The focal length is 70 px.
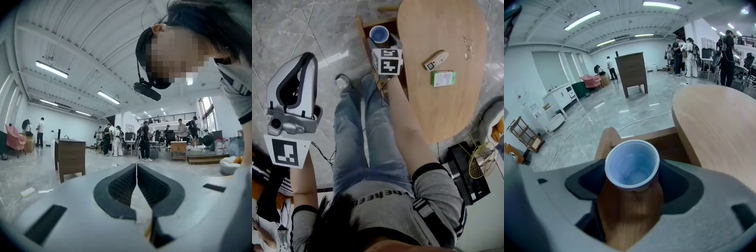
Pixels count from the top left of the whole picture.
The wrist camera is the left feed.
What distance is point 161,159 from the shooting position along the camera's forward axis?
2.88m

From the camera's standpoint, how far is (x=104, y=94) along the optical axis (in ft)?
9.48

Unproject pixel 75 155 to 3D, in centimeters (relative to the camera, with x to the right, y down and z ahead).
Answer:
(-87.4, 49.5, 111.2)

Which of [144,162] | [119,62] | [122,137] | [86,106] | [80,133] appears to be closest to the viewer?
[119,62]

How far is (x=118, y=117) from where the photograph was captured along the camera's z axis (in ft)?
17.04

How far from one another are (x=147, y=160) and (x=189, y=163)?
157.0 centimetres

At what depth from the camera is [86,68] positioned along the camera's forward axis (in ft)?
6.35

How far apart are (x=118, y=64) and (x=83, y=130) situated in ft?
17.11

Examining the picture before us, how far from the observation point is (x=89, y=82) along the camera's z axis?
2.62 metres

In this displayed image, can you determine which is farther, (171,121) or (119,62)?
(171,121)

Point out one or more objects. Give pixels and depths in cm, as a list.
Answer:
- wooden cabinet (70,158): 104.5 cm

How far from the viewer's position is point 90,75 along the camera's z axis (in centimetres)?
222.4

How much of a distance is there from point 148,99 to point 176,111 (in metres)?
3.55

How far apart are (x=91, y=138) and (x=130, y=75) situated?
551.8cm

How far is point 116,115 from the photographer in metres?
5.32

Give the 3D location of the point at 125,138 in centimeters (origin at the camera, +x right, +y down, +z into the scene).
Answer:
(-2.1, 73.7, 446.5)

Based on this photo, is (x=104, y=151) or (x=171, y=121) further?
(x=171, y=121)

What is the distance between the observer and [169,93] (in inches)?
112.80
